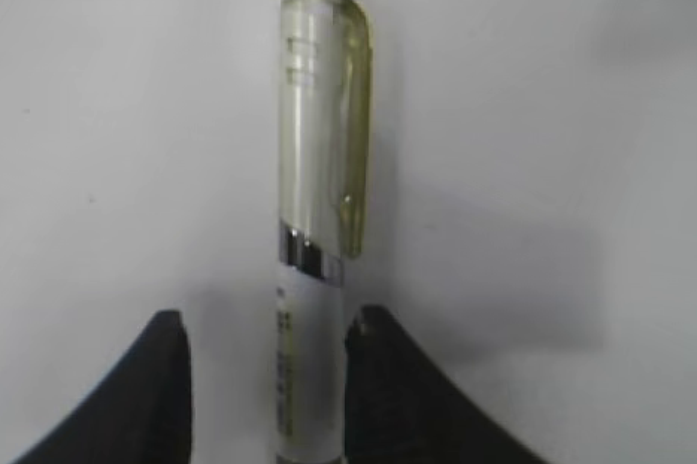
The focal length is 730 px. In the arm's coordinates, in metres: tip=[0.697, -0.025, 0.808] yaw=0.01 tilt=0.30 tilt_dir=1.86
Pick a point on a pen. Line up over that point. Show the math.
Pen: pixel (326, 44)
Going straight down, the gripper lands at: (267, 316)
Offset right in the picture ≈ 0.009 m
Offset up in the picture ≈ 0.047 m
Picture right, in the arm's axes = (cos(yaw), sin(yaw)) = (cos(0.01), sin(0.01)) = (1.000, 0.010)
Picture up, in the arm's axes = (-sin(yaw), cos(yaw)) = (-0.010, 1.000)
Move = offset right * picture right + offset up * picture up = 0.009 * (1.000, 0.010) + 0.047 * (-0.010, 1.000) = (0.009, 0.047) m
New position = tip + move = (0.697, -0.025) + (0.009, 0.047) = (0.706, 0.022) m
Distance to move = sqrt(0.009^2 + 0.047^2) = 0.048 m
Lined up to begin with (within 0.02 m)? 0.048 >= 0.02, so no
